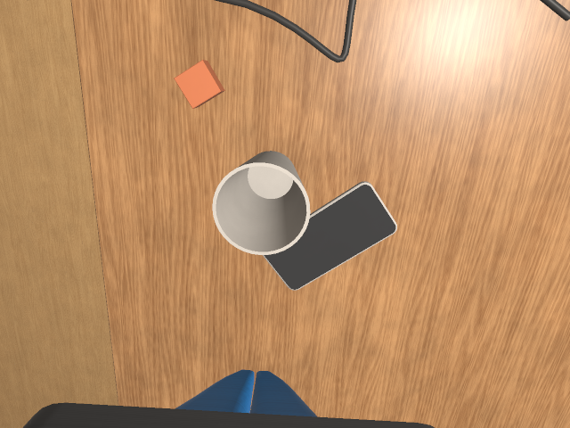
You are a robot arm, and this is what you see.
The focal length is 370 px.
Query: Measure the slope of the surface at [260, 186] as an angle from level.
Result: 0°
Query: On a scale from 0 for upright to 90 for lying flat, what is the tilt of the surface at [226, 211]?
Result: 6°
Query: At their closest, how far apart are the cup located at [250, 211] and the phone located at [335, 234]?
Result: 3.2 centimeters
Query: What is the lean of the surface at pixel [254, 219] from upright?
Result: 6°
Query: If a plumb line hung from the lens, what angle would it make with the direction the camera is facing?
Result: 20°
